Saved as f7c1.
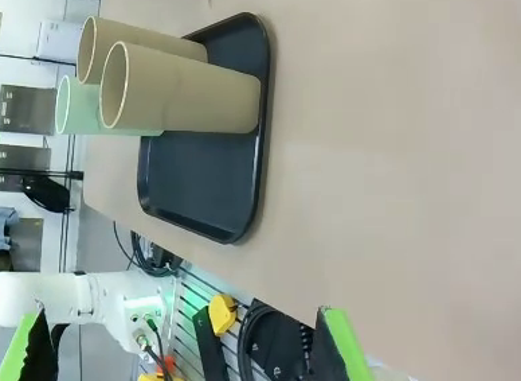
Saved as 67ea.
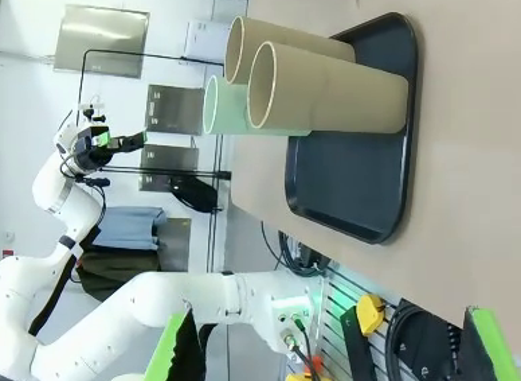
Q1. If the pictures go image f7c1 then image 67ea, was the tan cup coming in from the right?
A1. No

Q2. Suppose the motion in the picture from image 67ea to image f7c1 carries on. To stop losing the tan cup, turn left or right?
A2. Left

